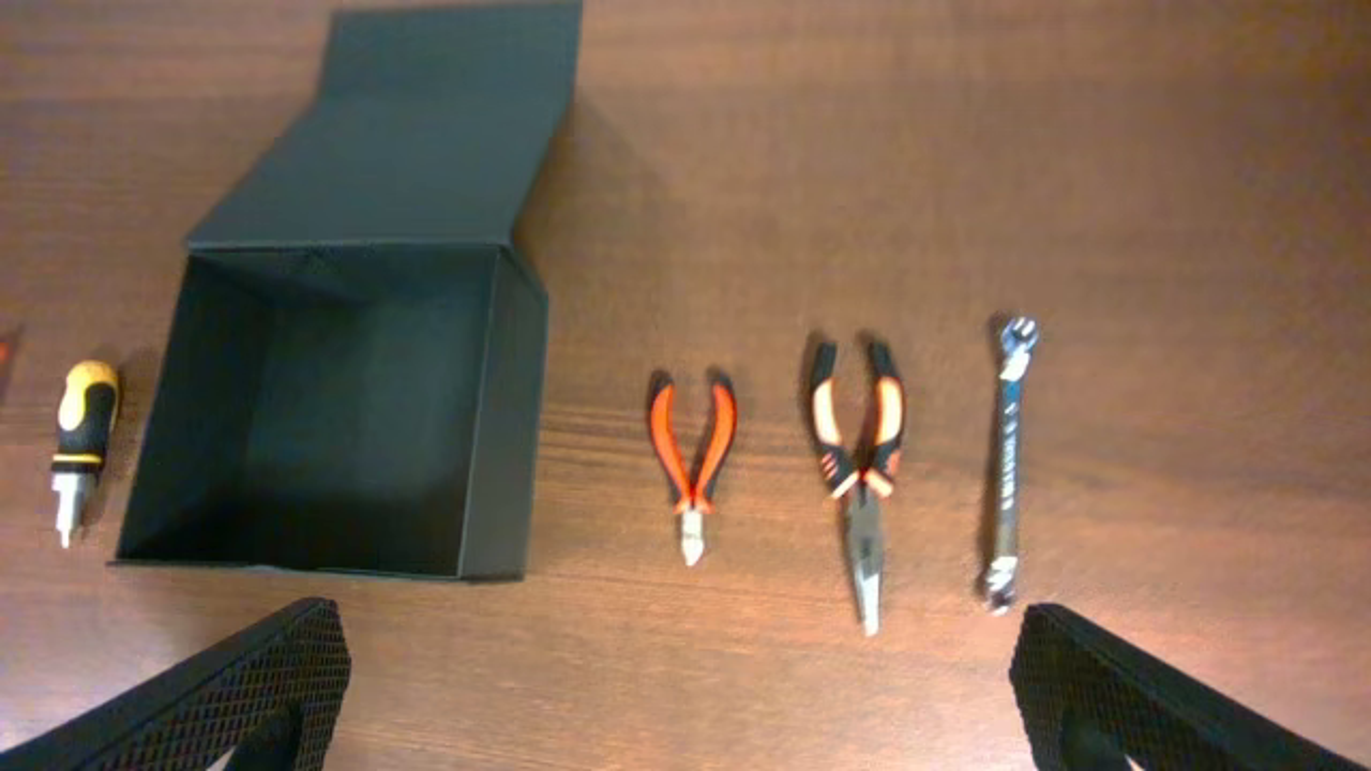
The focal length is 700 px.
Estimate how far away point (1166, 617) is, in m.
0.370
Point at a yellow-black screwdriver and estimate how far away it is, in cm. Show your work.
Location: (80, 446)
Edges: (61, 544), (97, 361)
Span in pixels = √((97 − 61)² + (544 − 361)²) = 187 px
True span ≈ 12.1 cm
Depth = focal length × true span ÷ span in pixels = 700 × 12.1 ÷ 187 = 45.3 cm
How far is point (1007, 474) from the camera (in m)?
0.396
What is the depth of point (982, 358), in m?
0.417
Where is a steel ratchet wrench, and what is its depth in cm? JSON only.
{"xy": [1007, 463], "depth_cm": 39.7}
